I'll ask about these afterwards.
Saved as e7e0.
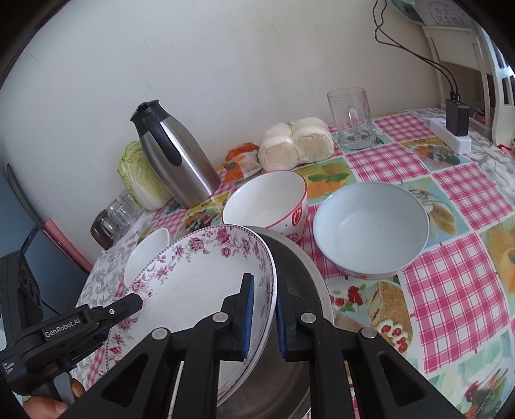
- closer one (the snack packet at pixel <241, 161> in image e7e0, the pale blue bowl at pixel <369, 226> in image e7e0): the pale blue bowl
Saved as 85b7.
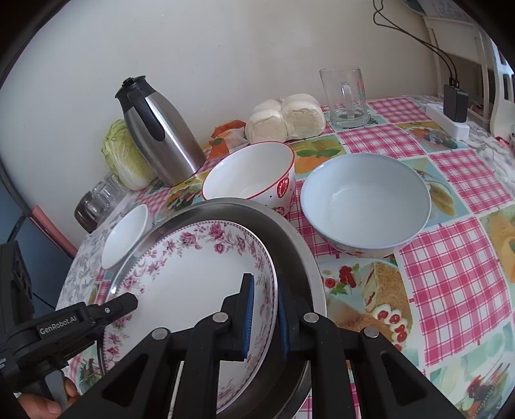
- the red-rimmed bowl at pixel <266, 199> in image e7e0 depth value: 291 millimeters
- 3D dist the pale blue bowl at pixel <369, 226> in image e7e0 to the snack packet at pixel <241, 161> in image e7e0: 303 millimeters
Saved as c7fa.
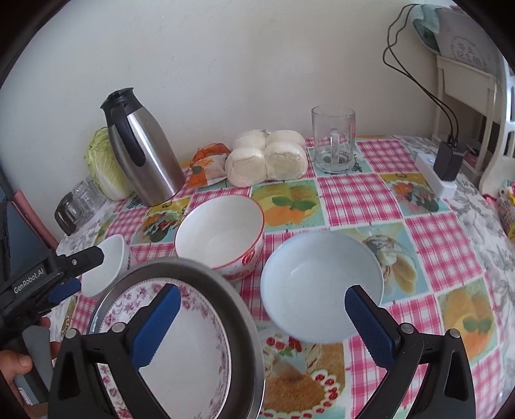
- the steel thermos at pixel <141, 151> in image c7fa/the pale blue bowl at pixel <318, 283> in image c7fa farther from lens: the steel thermos
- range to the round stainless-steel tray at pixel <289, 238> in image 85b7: 131 millimeters
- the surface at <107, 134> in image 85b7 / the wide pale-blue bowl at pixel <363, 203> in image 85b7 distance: 572 millimeters
